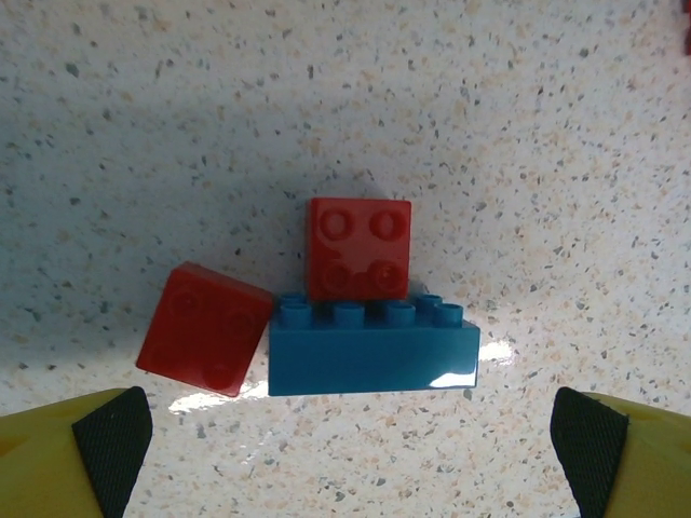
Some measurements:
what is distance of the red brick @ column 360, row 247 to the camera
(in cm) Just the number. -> 13.0
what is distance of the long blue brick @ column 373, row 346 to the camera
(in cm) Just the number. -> 12.2
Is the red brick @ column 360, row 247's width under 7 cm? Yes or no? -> yes
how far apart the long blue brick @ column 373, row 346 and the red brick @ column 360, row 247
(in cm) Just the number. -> 3.0
